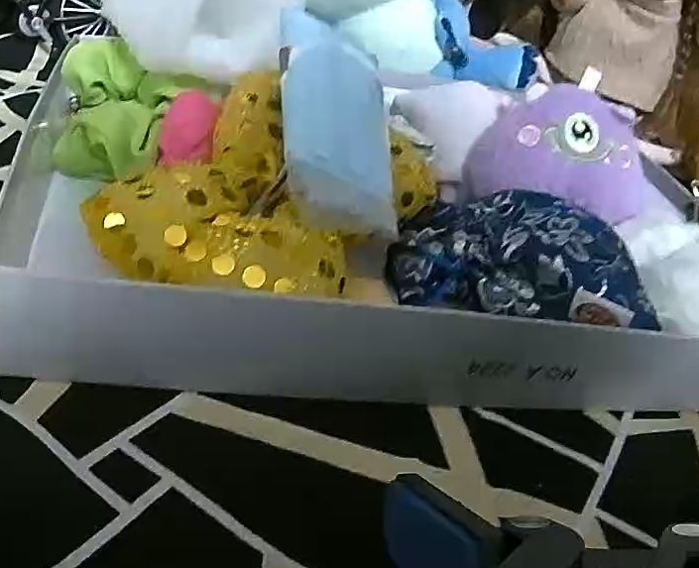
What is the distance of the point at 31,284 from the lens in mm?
161

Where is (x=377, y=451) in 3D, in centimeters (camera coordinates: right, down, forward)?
(0.8, 4.4, 19.1)

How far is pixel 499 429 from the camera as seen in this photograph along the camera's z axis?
0.688 ft

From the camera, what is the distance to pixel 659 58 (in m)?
0.439

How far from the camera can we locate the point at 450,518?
0.387 feet

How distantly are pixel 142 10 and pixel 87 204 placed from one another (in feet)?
0.304

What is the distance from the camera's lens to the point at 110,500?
155 mm

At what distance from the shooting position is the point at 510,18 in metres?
0.486

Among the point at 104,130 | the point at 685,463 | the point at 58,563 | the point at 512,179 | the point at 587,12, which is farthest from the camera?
the point at 587,12

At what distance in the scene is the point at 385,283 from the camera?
0.237 meters

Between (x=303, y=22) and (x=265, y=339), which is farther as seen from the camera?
(x=303, y=22)

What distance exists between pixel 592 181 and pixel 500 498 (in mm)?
145

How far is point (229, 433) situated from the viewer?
18.3 cm

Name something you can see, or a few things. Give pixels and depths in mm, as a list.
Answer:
- green scrunchie (105, 116): 247 mm
- gold sequin pouch (219, 235): 196 mm

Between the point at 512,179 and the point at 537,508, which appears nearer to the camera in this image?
the point at 537,508

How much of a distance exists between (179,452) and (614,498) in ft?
0.401

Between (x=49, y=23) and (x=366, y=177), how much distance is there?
274 mm

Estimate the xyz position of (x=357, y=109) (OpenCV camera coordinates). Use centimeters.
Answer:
(0.4, -5.4, 22.8)
